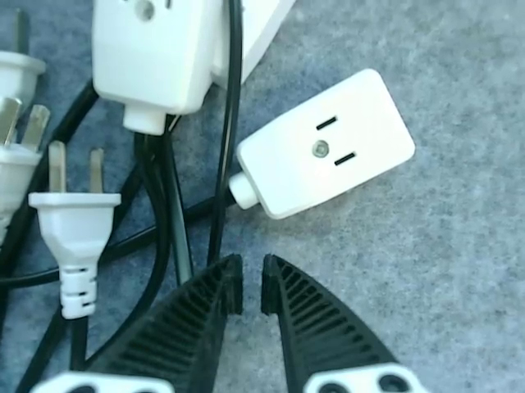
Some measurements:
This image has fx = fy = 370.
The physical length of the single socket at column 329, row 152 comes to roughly 6 centimetres.
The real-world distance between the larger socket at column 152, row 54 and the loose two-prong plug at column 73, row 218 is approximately 5 centimetres.
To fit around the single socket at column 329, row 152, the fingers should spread 3 centimetres.
